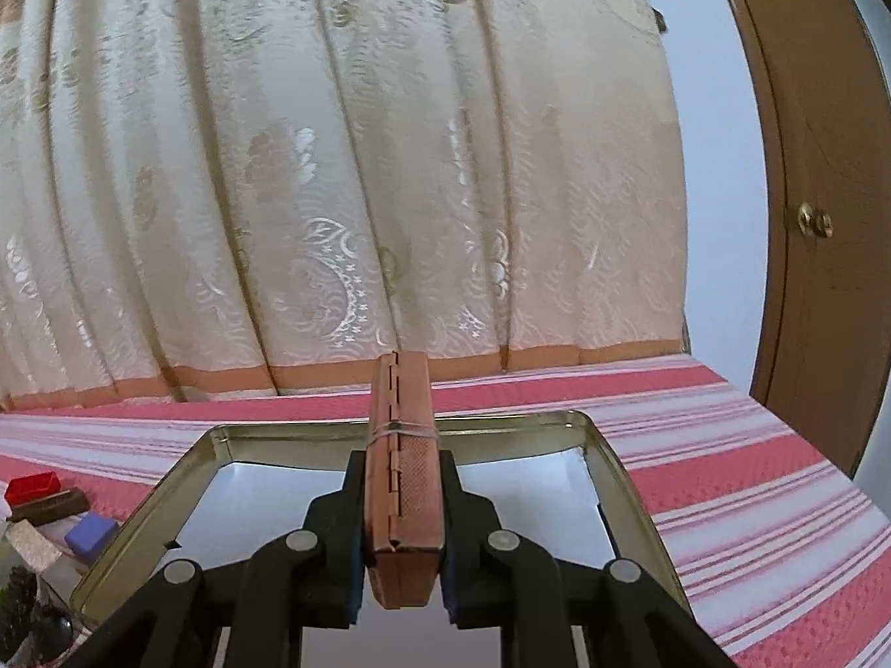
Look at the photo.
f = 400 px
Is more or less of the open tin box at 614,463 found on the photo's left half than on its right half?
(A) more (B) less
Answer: (B)
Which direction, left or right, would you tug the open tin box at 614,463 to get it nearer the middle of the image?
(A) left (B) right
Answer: (A)
